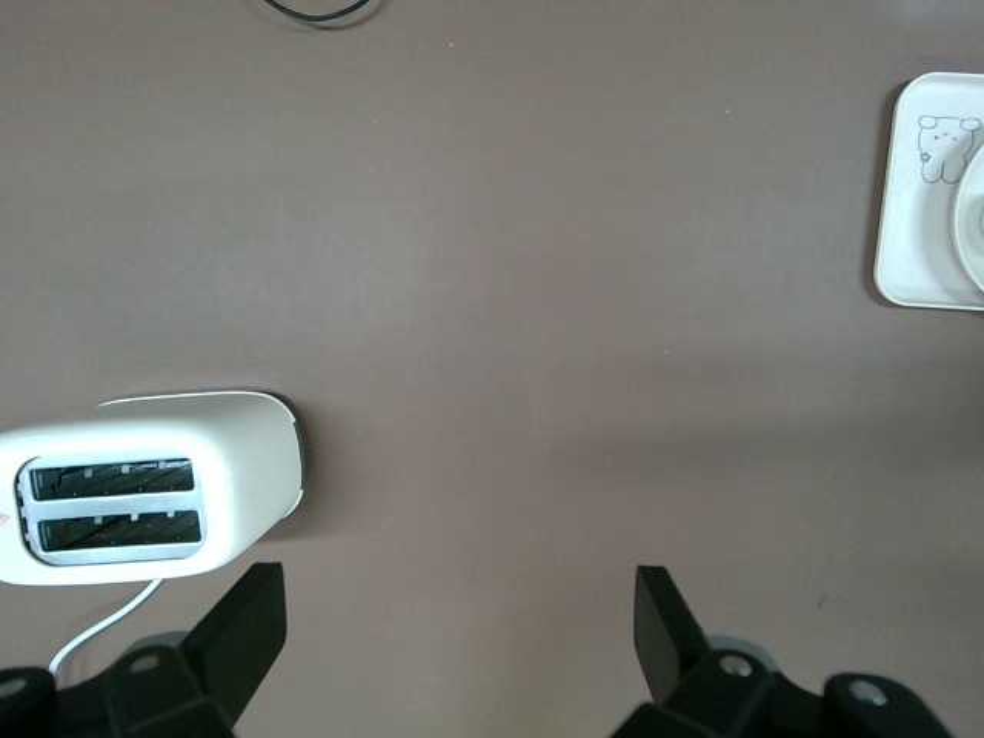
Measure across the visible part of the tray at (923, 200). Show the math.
Actual size ≈ 22.2 cm
Edge pixels: (929, 74), (929, 306)
Size in the image = 306 - 74 = 232 px
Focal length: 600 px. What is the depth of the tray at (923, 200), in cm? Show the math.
Distance = focal length * actual size / size in the image = 600 * 22.2 / 232 = 57.4 cm
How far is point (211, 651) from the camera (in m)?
0.116
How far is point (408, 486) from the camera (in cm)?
61.6
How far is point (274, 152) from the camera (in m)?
0.583
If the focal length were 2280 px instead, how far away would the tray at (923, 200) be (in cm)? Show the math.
Distance = focal length * actual size / size in the image = 2280 * 22.2 / 232 = 218.2 cm
